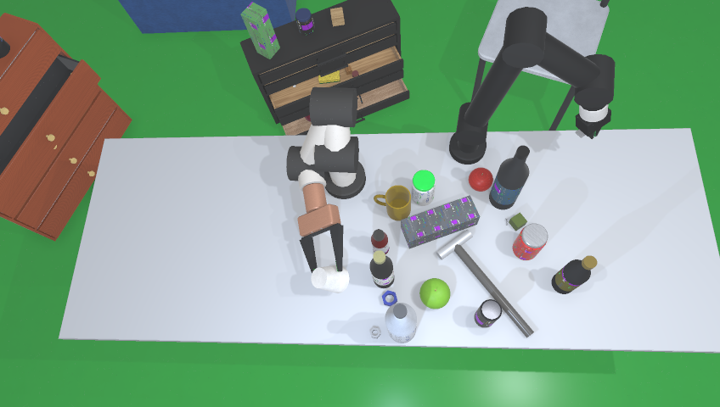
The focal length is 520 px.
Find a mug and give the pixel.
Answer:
[396, 200]

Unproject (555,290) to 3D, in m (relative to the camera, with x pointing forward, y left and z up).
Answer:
(1.394, -0.529, -0.235)

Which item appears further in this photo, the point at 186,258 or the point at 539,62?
the point at 186,258

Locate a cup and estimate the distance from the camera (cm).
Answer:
(330, 279), 132.8 cm

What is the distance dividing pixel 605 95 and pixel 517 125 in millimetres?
1331

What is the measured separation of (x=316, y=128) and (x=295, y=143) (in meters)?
0.307

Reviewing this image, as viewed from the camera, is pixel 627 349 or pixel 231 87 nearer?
pixel 627 349

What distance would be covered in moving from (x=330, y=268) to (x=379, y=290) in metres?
0.175

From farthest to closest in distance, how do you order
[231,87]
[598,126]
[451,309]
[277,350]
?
[231,87] > [277,350] > [451,309] > [598,126]

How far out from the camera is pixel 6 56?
6.405 ft

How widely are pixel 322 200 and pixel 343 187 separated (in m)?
0.132

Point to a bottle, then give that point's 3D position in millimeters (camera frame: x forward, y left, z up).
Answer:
[573,275], at (1253, -519, -174)

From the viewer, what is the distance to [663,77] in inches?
97.96

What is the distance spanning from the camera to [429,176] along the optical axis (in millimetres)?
1416

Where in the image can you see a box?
[440, 221]

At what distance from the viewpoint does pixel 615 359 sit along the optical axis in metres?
2.057

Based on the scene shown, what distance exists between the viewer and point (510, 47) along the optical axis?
1041mm

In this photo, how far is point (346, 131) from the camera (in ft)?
4.397

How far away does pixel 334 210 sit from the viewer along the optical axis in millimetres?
1383

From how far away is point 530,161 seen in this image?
153.9cm

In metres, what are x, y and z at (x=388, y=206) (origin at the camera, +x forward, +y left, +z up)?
(1.434, -0.079, -0.008)
